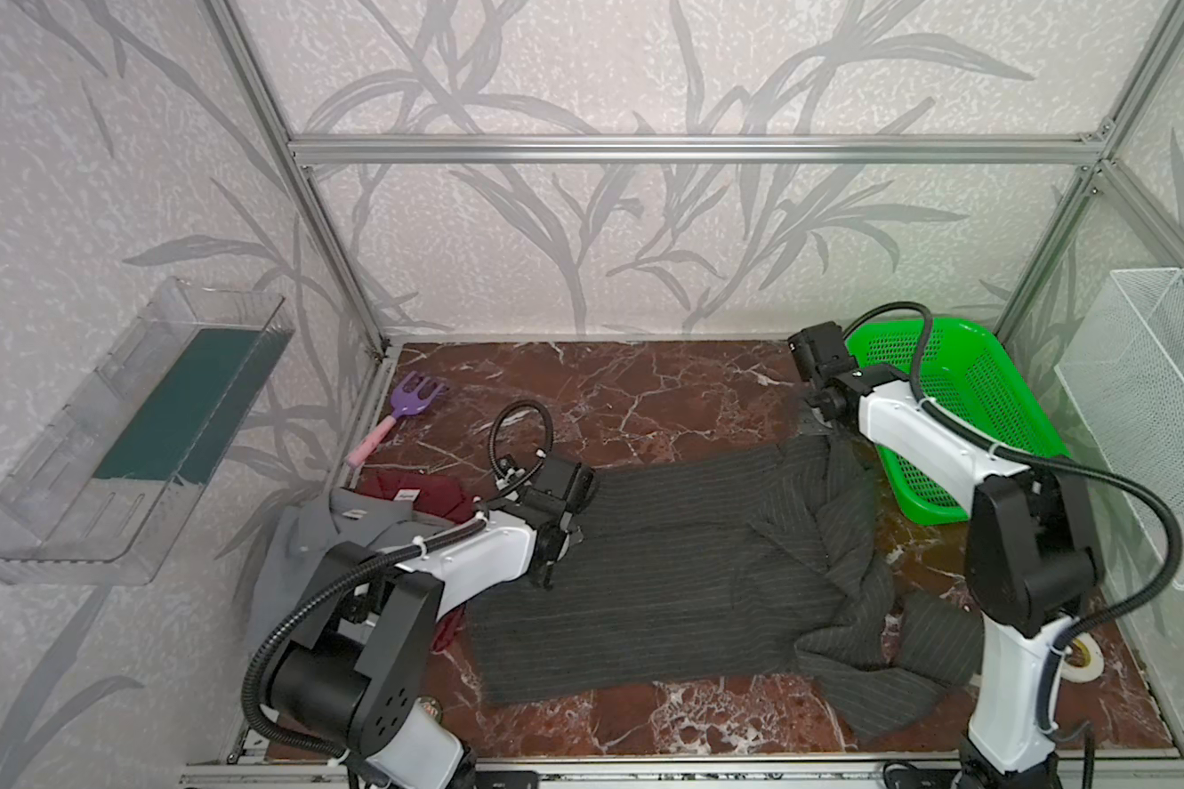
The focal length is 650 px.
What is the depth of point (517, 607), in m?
0.911
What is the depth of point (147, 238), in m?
0.736
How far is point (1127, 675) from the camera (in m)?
0.860
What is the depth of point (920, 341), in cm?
73.7
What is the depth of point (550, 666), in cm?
86.4
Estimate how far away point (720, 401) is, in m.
1.156
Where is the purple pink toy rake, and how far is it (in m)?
(408, 400), 1.147 m
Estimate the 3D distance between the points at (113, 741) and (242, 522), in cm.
28.4
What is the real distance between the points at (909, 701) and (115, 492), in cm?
89.3
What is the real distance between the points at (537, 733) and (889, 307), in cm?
70.1
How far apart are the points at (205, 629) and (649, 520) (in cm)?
59.1
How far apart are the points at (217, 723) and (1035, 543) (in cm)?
98.4
